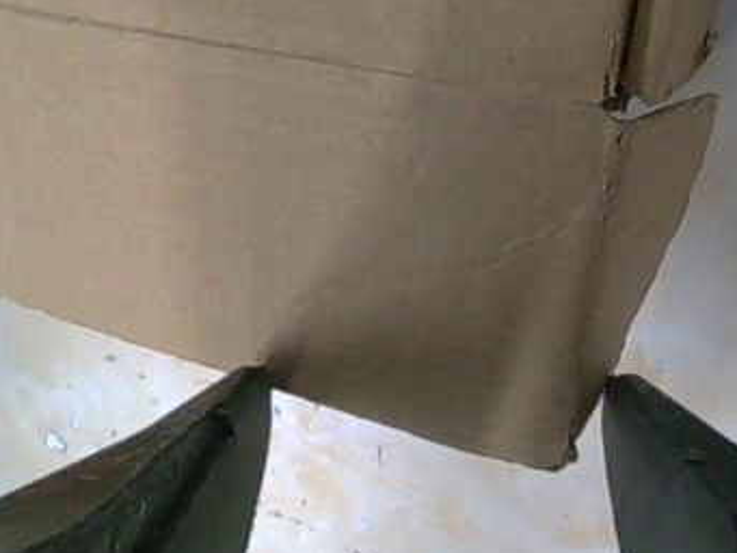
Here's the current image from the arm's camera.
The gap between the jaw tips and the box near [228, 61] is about 2.5 inches.
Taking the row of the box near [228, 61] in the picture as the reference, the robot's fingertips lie below it.
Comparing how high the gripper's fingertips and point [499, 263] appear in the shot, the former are lower.
